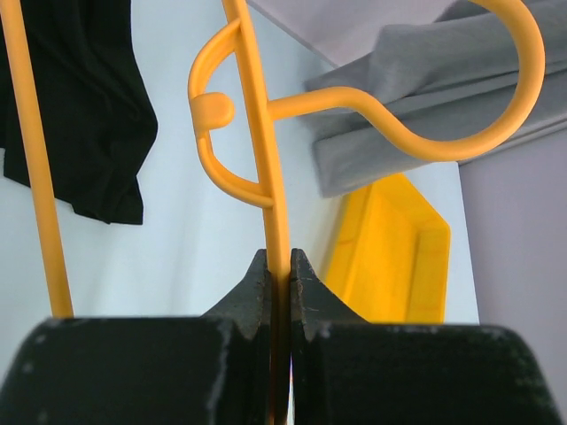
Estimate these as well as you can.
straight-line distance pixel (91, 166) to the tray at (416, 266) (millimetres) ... 594
